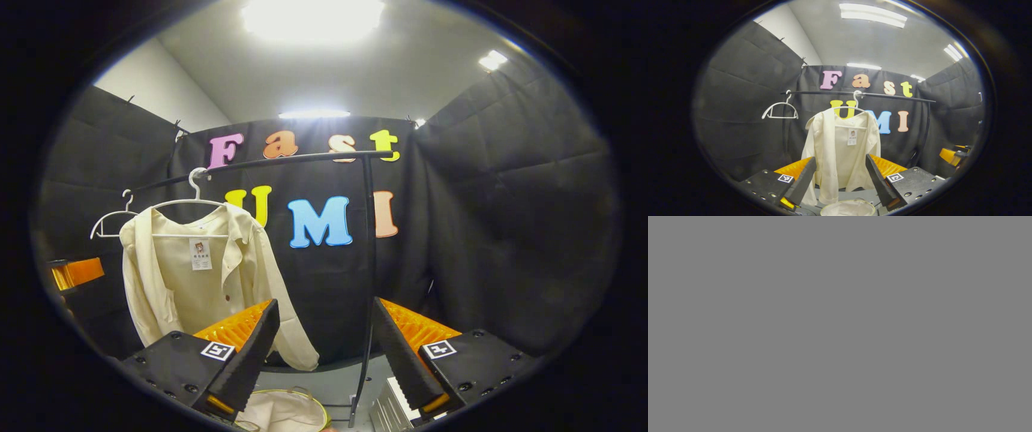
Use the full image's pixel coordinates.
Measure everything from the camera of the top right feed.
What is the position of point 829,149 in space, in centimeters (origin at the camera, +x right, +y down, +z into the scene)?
(-3.7, 15.8, 30.5)

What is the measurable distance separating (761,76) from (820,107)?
0.828 metres

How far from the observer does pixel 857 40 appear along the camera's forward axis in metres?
1.727

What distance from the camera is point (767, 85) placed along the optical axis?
2.531 feet

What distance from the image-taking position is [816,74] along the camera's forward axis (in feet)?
4.466

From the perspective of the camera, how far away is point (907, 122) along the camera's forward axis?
895mm

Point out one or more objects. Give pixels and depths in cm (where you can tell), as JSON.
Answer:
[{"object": "rail", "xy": [858, 93], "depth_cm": 45.6}, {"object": "shirt", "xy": [841, 150], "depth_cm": 44.5}, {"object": "laundry hamper", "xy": [847, 208]}, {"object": "empty hanger", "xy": [780, 109]}]

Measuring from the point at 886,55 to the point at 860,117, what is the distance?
2.501 metres

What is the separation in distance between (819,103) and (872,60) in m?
2.269

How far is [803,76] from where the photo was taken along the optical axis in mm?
1350

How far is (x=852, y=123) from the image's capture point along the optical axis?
486 mm

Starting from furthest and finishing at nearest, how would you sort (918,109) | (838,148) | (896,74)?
(896,74), (918,109), (838,148)

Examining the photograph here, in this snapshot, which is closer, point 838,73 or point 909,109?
point 909,109

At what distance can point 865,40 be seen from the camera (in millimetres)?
1662

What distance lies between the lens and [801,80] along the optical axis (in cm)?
133.0

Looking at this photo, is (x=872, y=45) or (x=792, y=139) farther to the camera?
(x=872, y=45)

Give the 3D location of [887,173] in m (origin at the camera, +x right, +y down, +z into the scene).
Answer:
(0.055, 0.084, 0.076)

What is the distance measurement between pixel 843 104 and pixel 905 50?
2.268 metres
